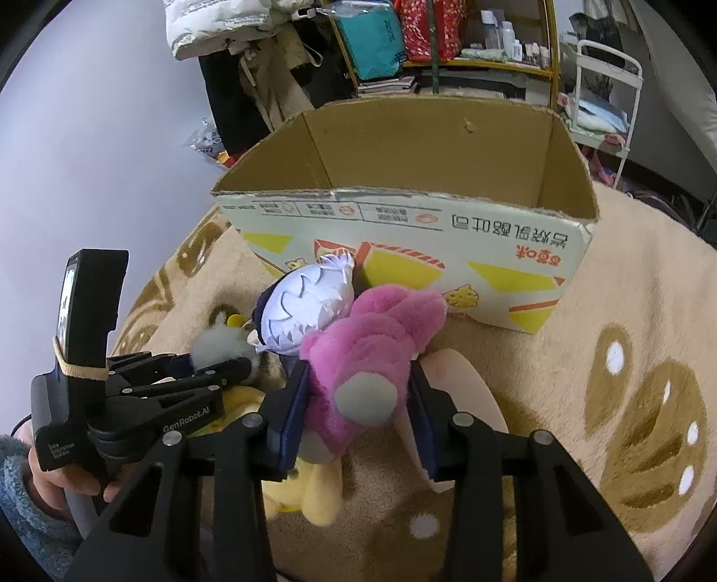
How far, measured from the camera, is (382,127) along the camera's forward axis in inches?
8.80

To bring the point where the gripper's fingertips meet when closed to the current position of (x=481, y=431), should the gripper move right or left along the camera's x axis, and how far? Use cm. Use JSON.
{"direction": "right", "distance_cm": 3.5}

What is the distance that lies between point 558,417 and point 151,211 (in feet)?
4.198

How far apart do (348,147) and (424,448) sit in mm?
275

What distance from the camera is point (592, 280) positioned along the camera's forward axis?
179 millimetres

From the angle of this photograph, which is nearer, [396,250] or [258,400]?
[396,250]

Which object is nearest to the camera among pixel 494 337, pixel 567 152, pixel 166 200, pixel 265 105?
pixel 567 152

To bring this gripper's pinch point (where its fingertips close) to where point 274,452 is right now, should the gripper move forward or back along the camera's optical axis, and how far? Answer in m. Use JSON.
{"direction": "back", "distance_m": 0.063}

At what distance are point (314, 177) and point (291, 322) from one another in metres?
0.200

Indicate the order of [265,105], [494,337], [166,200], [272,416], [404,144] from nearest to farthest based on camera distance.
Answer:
1. [272,416]
2. [494,337]
3. [404,144]
4. [265,105]
5. [166,200]

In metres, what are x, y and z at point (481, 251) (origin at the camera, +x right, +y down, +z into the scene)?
(0.062, -0.023, 0.126)

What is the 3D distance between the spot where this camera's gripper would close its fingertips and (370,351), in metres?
0.032

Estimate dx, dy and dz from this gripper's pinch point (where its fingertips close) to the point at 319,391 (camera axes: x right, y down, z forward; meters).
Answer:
(-0.016, 0.001, -0.025)

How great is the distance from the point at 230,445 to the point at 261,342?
0.111 meters

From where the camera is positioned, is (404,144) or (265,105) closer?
(404,144)

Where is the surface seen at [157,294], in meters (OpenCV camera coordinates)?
(-0.314, -0.004, 0.354)

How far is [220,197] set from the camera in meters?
0.173

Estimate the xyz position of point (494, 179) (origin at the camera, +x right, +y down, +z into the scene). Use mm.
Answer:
(129, -111, 220)

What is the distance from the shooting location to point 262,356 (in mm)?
231

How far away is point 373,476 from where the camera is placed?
160 mm

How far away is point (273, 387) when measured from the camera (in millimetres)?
214

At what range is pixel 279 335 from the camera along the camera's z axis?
5.82 inches

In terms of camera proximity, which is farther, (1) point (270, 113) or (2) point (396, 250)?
(1) point (270, 113)

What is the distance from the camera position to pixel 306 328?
0.460 feet

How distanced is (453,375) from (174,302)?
0.365 metres

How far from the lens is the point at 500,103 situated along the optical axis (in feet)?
0.521

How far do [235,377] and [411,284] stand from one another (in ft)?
0.475
